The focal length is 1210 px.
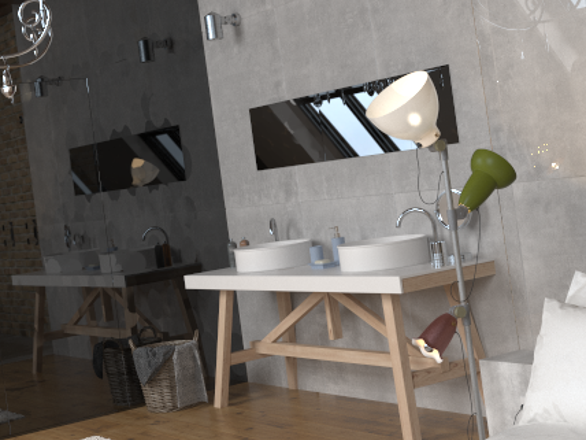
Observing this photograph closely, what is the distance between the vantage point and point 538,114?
176 inches

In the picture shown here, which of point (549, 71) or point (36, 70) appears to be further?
point (36, 70)

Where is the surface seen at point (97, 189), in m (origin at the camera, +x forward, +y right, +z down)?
(7.24, -1.17, -0.18)

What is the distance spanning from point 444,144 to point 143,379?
3220 mm

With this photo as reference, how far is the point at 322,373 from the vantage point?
7038 millimetres

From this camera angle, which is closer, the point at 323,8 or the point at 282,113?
the point at 323,8

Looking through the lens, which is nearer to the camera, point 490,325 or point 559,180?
point 559,180

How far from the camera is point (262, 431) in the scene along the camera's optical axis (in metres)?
6.23

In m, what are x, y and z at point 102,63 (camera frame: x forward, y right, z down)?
(7.27, -1.16, -0.94)

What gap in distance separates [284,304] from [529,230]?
274cm

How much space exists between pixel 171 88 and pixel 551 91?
357cm

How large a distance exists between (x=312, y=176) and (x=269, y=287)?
83 cm

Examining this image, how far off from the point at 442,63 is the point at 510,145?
129 centimetres

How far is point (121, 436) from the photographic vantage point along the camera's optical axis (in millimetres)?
6542

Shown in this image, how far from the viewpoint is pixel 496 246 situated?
18.6ft

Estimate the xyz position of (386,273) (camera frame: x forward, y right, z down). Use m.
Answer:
(5.60, 0.43, 0.24)

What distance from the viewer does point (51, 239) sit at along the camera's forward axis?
7.06m

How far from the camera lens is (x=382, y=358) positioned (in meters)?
6.06

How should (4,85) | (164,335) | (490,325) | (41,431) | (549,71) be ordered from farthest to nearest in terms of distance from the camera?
(164,335) → (41,431) → (490,325) → (4,85) → (549,71)

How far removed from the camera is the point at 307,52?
673cm

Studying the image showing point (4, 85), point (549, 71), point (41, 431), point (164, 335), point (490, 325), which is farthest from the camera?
point (164, 335)

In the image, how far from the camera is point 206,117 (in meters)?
7.66

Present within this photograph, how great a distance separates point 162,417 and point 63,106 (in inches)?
74.9
